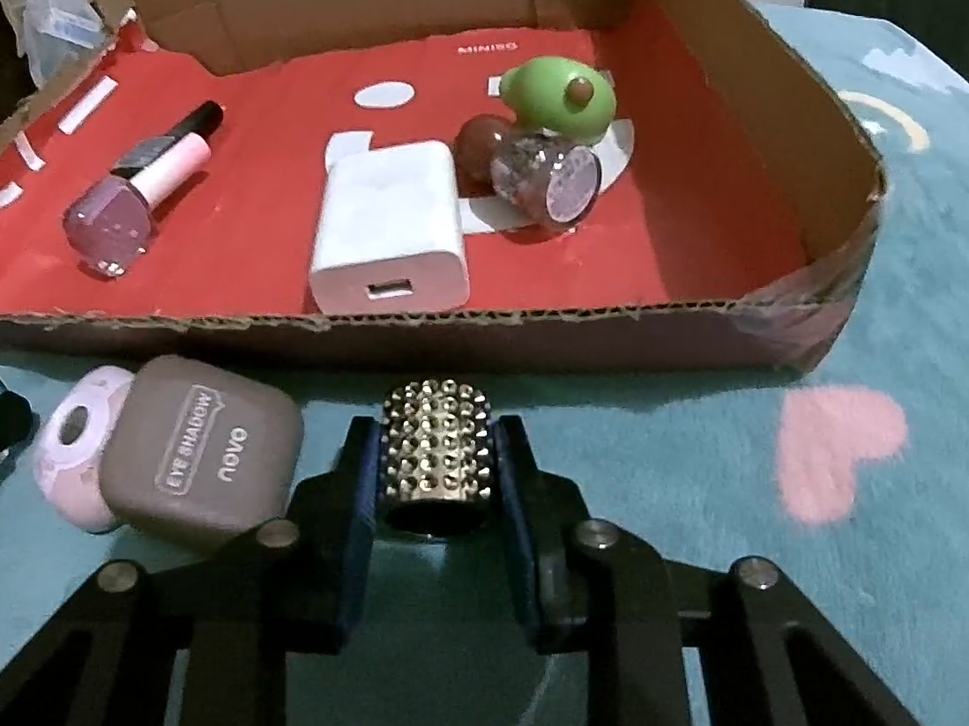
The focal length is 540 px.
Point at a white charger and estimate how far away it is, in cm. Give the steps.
Pixel: (388, 231)
Edges: (317, 227), (462, 223)
Span in pixels = √((462 − 317)² + (227 − 223)²) = 145 px
Real span ≈ 4.4 cm
Distance from the camera = focal length × real span ÷ span in pixels = 540 × 4.4 ÷ 145 = 16.4 cm
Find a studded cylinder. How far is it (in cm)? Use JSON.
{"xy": [435, 461], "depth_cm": 10.2}
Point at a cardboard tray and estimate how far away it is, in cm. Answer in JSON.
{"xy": [741, 331], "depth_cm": 10.5}
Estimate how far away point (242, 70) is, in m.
0.35
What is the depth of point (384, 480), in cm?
10.5
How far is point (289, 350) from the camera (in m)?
0.14
